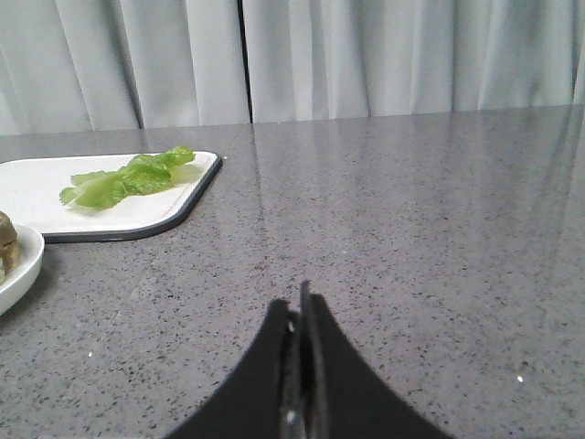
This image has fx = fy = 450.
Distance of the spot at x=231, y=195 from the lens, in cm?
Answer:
around 46.9 cm
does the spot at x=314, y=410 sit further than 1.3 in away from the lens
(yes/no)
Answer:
yes
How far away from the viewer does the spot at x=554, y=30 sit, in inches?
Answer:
around 26.9 in
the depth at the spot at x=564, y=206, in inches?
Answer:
around 15.3 in
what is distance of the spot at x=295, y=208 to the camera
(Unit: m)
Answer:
around 0.425 m
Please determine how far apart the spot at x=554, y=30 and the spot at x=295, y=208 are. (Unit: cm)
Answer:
around 54.0 cm
